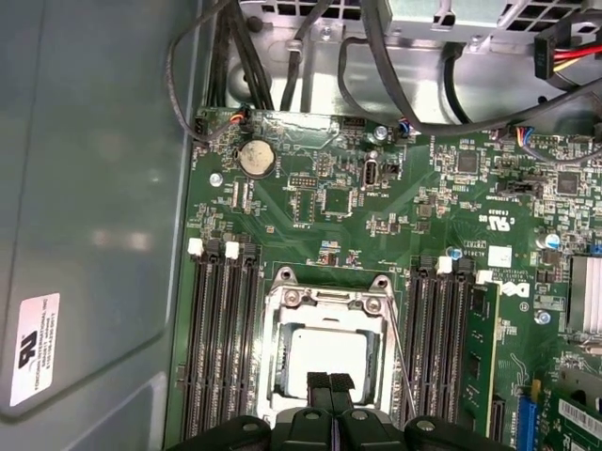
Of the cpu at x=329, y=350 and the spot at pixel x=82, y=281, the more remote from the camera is the cpu at x=329, y=350.
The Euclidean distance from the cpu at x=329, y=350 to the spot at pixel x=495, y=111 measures 17.7 cm.
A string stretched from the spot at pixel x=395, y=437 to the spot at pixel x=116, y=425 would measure 14.0 cm.
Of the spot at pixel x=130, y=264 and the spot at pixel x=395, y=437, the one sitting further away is the spot at pixel x=130, y=264.
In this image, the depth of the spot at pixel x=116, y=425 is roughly 17.1 cm.
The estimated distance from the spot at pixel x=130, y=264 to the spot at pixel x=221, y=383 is 9.3 cm.
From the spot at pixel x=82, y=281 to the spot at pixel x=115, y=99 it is 7.0 cm.
